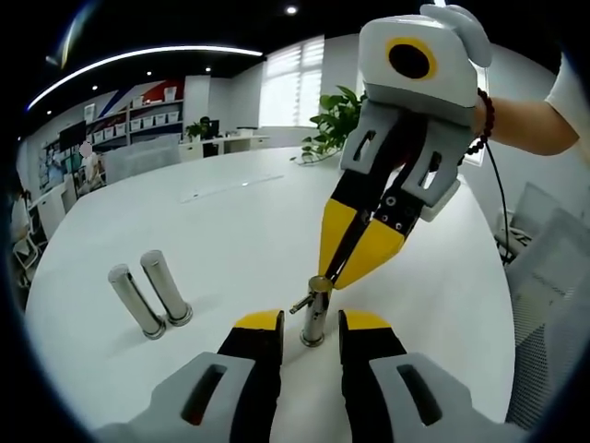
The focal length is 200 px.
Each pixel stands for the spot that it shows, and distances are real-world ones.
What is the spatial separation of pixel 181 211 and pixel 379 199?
0.343 meters

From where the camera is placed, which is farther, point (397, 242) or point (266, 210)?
point (266, 210)

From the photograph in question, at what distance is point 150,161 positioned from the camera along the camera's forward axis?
2.238ft

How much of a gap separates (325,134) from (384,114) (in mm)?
692

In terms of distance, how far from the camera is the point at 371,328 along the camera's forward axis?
0.272ft

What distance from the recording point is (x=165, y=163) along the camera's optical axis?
743mm

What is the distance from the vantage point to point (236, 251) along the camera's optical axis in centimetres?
22.3

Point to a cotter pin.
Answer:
(300, 303)

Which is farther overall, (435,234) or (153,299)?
(435,234)

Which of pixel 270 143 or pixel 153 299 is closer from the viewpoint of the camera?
pixel 153 299

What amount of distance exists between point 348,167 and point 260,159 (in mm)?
766

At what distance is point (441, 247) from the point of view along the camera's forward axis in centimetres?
25.6

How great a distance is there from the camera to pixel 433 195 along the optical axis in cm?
9.2

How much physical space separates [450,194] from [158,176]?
0.823 m

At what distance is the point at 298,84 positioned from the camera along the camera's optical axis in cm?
280.4

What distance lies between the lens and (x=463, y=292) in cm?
16.9

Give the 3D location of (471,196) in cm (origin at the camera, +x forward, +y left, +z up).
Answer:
(63.0, -71.9, 12.8)

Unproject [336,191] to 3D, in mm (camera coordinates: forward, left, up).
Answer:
(122, -18, 21)
